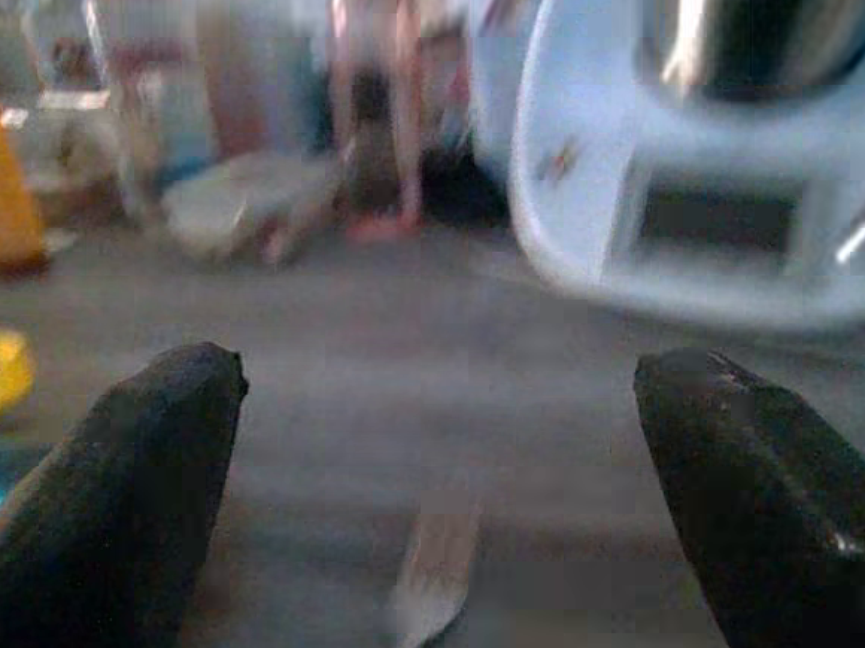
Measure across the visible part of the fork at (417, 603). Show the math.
True size ≈ 2.4 cm
Edges: (391, 599), (460, 611)
Apparent size = sqrt((460 - 391)^2 + (611 - 599)^2) = 70 px
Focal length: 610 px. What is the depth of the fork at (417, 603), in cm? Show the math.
Distance = focal length * true size / apparent size = 610 * 2.4 / 70 = 20.9 cm
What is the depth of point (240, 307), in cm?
42.1
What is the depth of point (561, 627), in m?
0.197
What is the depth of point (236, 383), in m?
0.097
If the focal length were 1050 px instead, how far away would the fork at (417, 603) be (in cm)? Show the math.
Distance = focal length * true size / apparent size = 1050 * 2.4 / 70 = 36.0 cm
